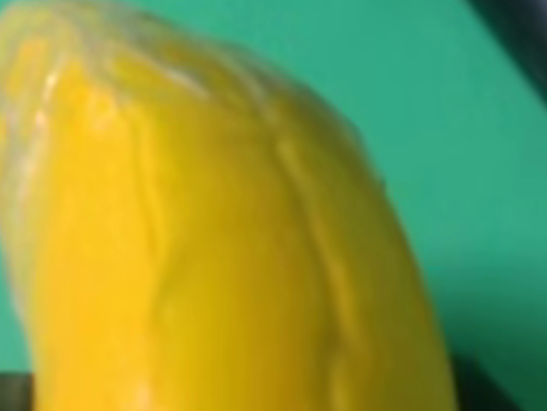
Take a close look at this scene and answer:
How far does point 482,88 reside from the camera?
272 mm

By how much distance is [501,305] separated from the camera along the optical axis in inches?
10.32

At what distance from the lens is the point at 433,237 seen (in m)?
0.273

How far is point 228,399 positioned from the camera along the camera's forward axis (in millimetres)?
87

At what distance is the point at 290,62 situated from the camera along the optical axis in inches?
11.92

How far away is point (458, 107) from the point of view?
275 millimetres

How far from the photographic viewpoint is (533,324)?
258 mm

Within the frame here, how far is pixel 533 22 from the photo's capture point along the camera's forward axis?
0.730ft
